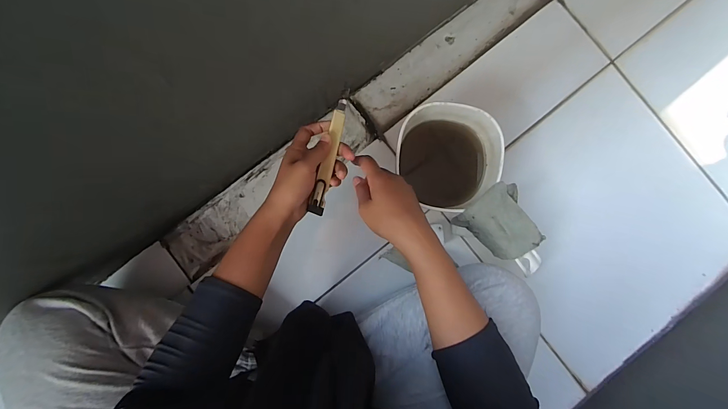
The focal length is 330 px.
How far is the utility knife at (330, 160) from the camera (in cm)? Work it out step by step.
Edges: (343, 98), (314, 213)
Actual size across the view ≈ 14.9 cm
Size in pixels = √((343 - 314)² + (213 - 98)²) = 119 px
Depth = focal length × actual size / size in pixels = 330 × 14.9 / 119 = 41.3 cm
